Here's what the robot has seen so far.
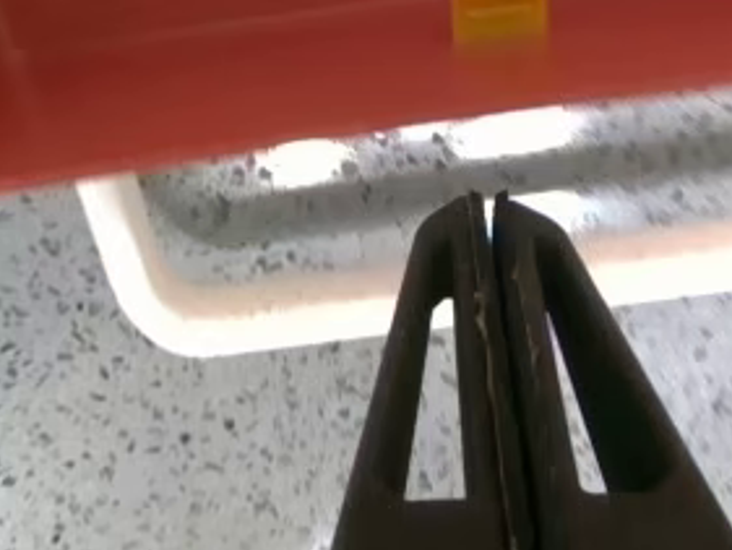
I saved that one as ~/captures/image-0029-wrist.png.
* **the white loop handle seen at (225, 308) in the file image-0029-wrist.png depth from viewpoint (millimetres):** 165
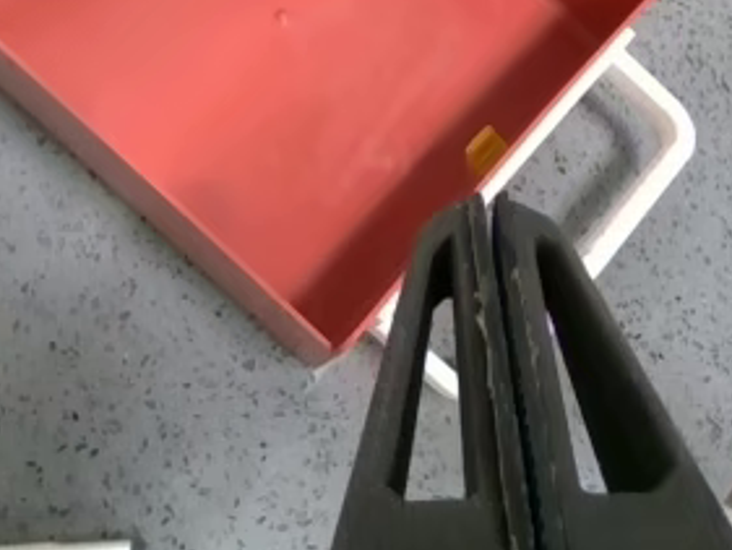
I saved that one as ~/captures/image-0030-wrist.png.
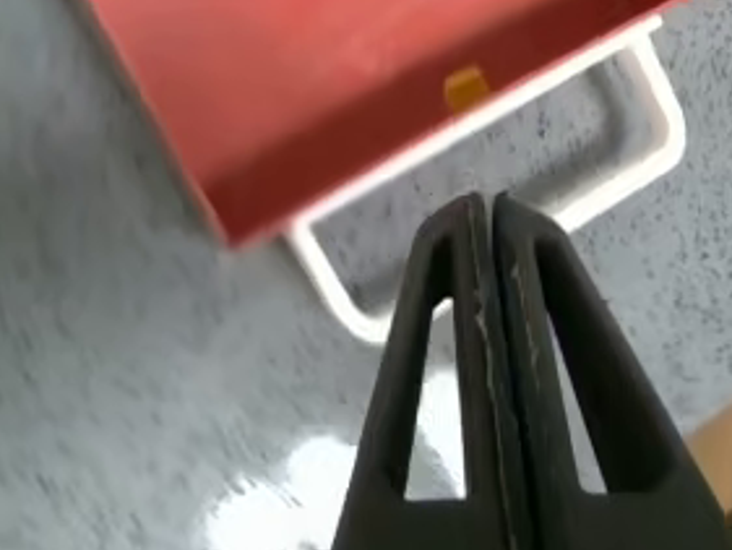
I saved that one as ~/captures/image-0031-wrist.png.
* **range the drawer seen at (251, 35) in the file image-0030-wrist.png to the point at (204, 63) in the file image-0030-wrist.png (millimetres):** 22
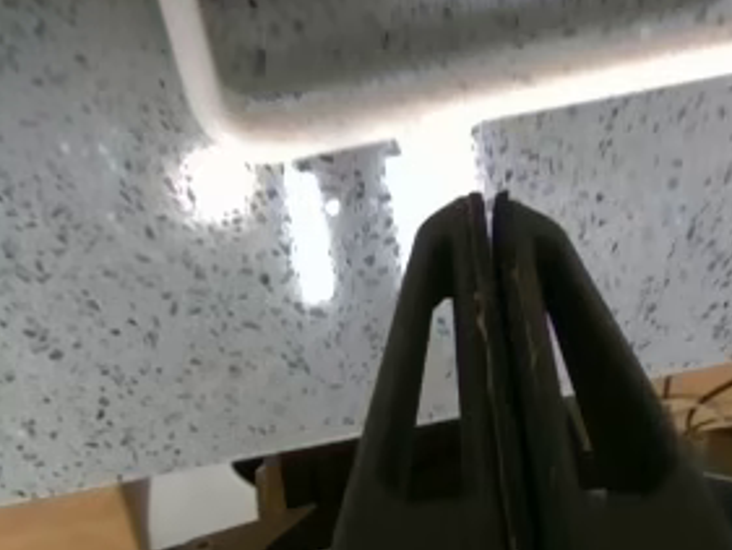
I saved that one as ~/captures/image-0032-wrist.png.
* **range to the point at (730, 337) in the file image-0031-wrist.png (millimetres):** 347
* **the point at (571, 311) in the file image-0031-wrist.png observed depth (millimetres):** 103
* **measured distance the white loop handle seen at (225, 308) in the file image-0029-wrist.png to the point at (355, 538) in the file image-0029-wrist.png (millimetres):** 97
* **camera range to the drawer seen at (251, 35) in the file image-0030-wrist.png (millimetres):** 334
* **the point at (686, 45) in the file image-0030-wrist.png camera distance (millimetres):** 371
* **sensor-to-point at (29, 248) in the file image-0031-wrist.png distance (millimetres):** 285
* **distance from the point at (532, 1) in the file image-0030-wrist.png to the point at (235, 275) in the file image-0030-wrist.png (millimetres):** 186
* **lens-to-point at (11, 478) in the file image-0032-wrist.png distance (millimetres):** 249
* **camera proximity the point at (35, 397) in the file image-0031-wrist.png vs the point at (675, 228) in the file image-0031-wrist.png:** point at (35, 397) in the file image-0031-wrist.png
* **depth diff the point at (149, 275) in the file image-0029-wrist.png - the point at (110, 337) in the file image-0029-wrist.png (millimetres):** -43
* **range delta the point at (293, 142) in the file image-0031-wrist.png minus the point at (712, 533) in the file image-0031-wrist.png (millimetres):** 230
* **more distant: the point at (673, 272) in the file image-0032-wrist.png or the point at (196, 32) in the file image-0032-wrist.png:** point at (673, 272) in the file image-0032-wrist.png
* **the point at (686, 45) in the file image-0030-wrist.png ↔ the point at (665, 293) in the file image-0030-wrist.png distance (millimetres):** 117
